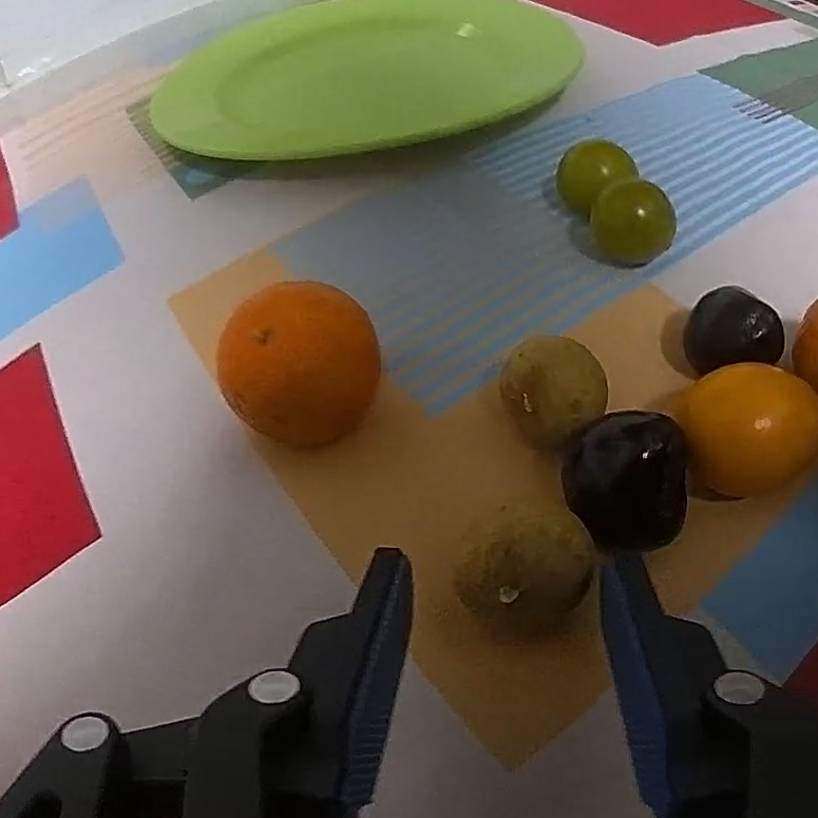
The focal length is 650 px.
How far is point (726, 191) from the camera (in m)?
0.239
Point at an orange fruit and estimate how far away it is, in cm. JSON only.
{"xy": [299, 368], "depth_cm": 14.2}
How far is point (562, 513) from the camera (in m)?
0.124
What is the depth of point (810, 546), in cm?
14.4
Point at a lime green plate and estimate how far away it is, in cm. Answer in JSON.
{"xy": [357, 73], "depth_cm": 30.1}
